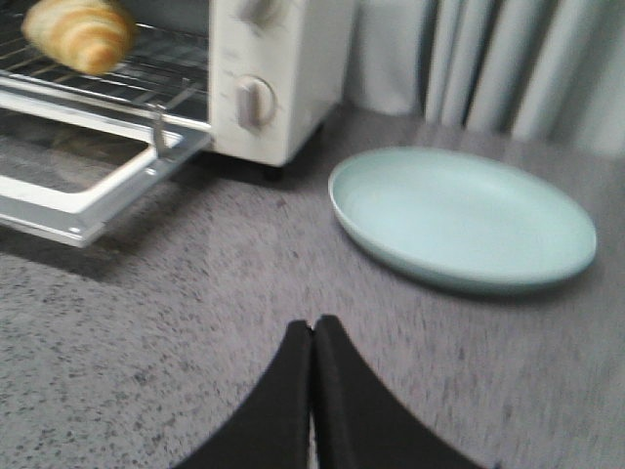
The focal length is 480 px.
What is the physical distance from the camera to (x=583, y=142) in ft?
2.03

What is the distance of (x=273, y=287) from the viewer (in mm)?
302

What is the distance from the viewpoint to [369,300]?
0.30 m

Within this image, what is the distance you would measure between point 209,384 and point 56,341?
3.31 inches

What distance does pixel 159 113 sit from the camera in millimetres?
364

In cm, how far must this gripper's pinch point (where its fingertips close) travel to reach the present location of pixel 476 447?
14.3

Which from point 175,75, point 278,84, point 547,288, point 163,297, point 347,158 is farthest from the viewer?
point 175,75

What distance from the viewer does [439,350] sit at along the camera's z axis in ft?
0.89

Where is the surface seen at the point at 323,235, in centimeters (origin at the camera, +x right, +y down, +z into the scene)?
(0.6, 0.9, 36.0)

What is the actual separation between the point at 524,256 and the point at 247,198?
0.720 ft

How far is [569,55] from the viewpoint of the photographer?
56.3 cm

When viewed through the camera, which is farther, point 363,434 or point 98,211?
point 98,211

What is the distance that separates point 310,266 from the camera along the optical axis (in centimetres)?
32.6

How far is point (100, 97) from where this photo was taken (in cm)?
42.5

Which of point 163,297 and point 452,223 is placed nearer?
point 163,297

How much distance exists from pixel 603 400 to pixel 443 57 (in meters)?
0.45

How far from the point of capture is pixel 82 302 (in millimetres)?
272

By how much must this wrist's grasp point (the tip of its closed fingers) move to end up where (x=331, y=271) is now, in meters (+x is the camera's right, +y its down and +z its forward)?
(0.010, 0.000, 0.207)

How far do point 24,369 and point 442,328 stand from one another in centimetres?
22.2

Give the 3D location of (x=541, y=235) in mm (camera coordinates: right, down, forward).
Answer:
(178, 9, 381)

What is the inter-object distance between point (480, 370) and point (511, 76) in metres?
0.45

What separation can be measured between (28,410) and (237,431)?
7.42 inches

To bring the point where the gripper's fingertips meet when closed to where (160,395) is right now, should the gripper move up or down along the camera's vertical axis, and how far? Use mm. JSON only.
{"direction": "down", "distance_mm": 48}

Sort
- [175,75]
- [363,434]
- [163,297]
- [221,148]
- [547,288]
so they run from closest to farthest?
[363,434] < [163,297] < [547,288] < [221,148] < [175,75]

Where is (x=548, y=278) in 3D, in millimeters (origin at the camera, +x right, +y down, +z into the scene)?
(146, 34, 304)

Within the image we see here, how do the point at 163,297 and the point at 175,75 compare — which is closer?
the point at 163,297

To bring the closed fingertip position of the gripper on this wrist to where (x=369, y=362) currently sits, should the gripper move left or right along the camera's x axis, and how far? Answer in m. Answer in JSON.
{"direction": "right", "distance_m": 0.028}
